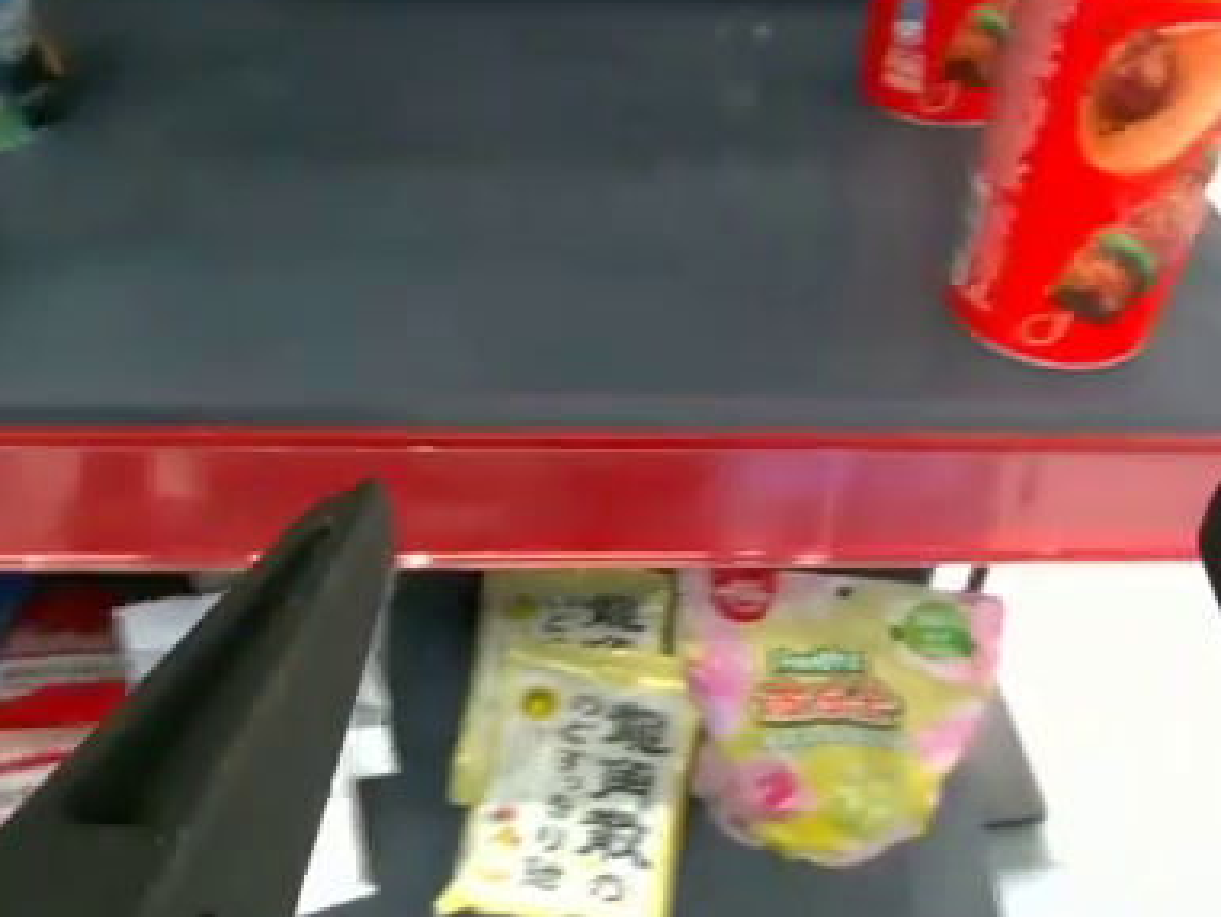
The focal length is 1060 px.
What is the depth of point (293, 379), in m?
0.290
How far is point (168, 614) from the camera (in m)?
0.666
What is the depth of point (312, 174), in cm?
37.0
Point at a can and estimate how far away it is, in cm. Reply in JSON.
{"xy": [1139, 52], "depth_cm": 24.8}
